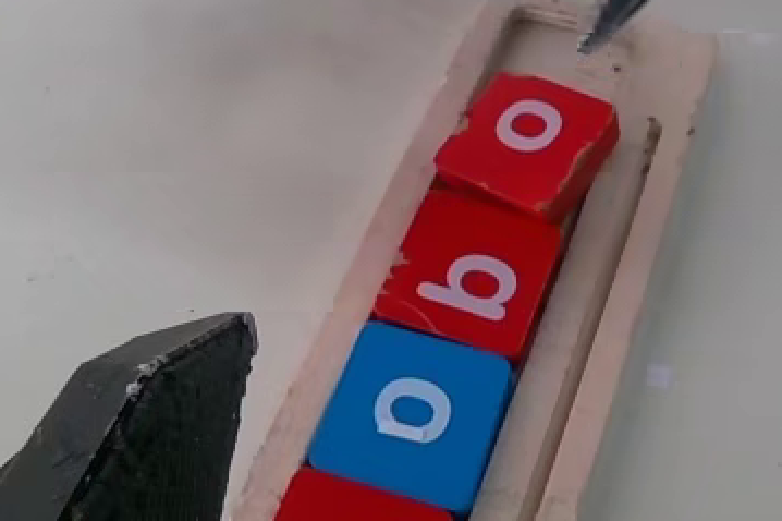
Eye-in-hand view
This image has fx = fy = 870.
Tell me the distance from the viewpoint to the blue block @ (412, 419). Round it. Around 16 cm.
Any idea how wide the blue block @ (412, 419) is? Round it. The blue block @ (412, 419): about 3 cm.
